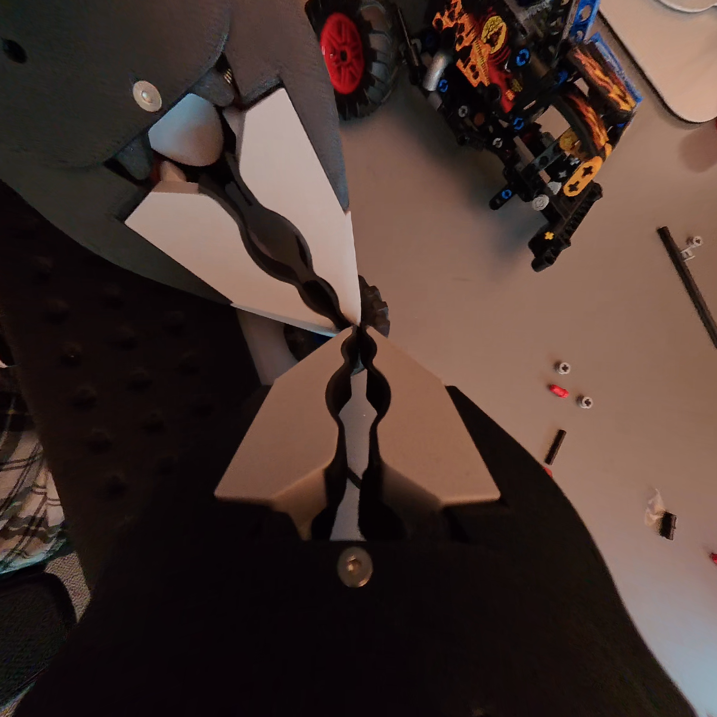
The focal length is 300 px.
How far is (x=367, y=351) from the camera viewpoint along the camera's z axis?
0.398 feet

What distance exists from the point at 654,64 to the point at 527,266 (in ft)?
0.64

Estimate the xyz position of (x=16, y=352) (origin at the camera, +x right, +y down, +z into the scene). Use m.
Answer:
(-0.156, -0.003, 0.137)

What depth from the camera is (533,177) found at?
16.9cm

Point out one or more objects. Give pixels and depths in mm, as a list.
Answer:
- half-built truck (516, 89): 136 mm

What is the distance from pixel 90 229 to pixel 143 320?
0.07 meters

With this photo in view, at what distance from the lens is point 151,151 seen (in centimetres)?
8.7

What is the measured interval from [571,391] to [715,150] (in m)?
0.23

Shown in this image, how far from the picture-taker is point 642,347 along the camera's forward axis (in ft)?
0.68

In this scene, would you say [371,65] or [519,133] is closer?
[371,65]

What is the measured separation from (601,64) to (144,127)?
0.19 metres

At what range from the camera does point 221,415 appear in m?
0.15

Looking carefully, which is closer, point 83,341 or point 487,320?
point 83,341

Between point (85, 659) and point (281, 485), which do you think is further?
point (281, 485)

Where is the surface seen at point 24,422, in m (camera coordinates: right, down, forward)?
(-0.221, 0.042, 0.199)

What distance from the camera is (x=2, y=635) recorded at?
0.21 metres

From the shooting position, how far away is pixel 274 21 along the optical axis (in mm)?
77

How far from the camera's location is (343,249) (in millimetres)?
122
